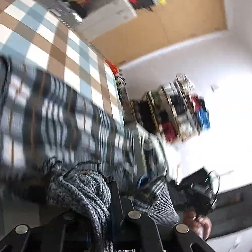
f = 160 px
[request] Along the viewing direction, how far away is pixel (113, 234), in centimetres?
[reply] 6.3 cm
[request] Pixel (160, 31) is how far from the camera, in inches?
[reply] 67.9 in
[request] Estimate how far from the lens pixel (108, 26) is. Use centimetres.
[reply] 118.4 cm
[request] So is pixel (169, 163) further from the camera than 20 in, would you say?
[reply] yes
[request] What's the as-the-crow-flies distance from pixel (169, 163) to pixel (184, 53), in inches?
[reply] 82.2 in
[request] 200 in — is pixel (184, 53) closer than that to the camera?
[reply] yes
